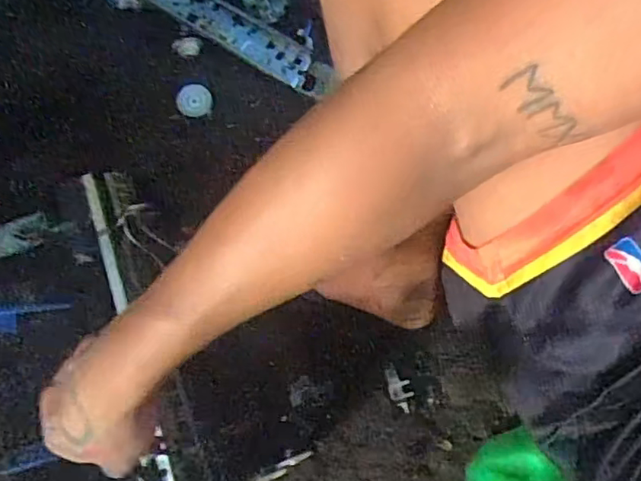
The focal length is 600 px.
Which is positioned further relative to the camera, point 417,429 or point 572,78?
point 417,429

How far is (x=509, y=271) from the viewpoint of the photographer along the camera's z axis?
1.181 ft

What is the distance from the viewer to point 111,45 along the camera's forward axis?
31.94 inches

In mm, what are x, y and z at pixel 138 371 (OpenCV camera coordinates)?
(-97, 70, 320)

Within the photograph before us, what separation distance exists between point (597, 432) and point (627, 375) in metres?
0.055

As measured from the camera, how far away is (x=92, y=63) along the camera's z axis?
2.652ft

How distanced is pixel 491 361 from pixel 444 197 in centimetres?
44.0

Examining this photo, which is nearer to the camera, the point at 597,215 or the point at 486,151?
the point at 486,151

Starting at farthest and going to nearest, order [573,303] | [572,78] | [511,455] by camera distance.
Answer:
[511,455], [573,303], [572,78]

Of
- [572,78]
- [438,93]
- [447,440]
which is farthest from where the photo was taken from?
[447,440]

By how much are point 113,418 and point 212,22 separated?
0.644 metres

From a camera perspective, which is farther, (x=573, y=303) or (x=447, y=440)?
(x=447, y=440)

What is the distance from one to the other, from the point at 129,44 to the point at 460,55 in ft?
2.307

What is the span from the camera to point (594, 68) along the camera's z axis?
197 millimetres

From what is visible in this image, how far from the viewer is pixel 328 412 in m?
0.656

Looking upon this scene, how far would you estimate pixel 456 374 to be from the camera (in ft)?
2.170

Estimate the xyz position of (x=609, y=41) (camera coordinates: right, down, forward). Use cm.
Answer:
(9.2, -6.4, 19.1)

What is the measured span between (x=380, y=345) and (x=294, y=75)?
1.273ft

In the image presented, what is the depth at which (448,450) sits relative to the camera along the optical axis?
637 millimetres

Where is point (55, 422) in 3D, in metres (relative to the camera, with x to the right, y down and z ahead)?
(-0.167, 0.115, 0.377)

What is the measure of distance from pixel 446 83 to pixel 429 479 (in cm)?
51.3

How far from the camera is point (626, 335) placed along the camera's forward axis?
0.339 meters

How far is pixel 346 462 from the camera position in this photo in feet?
2.093
